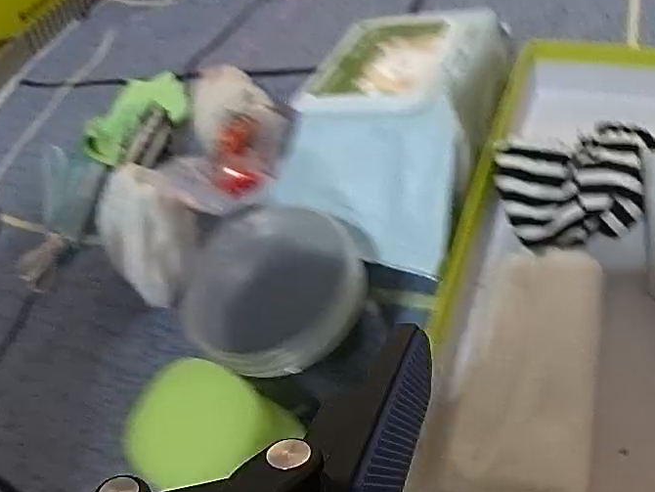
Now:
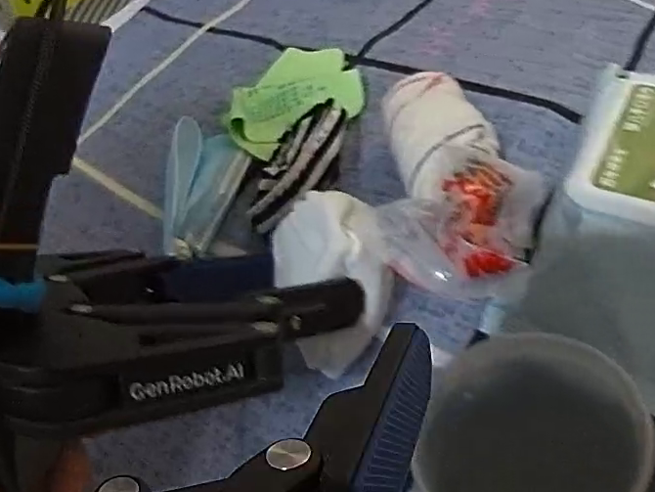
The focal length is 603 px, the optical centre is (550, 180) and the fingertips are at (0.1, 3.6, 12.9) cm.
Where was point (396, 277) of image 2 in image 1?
[194, 213]
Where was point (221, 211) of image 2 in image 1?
[86, 210]
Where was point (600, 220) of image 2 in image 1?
[316, 120]
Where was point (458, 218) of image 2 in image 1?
[222, 155]
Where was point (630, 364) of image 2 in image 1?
[352, 225]
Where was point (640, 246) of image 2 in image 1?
[350, 132]
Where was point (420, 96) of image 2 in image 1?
[215, 82]
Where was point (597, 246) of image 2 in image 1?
[318, 142]
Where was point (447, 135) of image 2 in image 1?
[220, 104]
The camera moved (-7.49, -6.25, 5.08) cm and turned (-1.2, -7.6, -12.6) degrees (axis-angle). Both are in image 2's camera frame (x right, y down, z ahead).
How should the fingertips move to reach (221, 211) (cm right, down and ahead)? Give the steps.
Same point in image 1: (86, 210)
Lens distortion: too large to triangulate
Depth ≈ 27.4 cm
Right of the camera ≈ -16.7 cm
Down from the camera ≈ 1.6 cm
Offset = (right, down, depth) - fingertips = (-16.7, 1.6, 27.4) - (0.1, 3.6, 12.9) = (-16.8, -2.0, 14.5) cm
Is that point where the fingertips would close? no
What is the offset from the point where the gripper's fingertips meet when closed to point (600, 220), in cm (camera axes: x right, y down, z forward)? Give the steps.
Same point in image 1: (316, 120)
Lens distortion: too large to triangulate
Depth ≈ 19.9 cm
Right of the camera = (x - centre x) × depth / focal length = (600 - 550) × 19.9 / 603 = 1.7 cm
Down from the camera = (y - centre y) × depth / focal length = (220 - 180) × 19.9 / 603 = 1.3 cm
Offset = (right, down, depth) - fingertips = (1.7, 1.3, 19.9) - (0.1, 3.6, 12.9) = (1.6, -2.3, 7.0) cm
Is that point where the fingertips would close? no
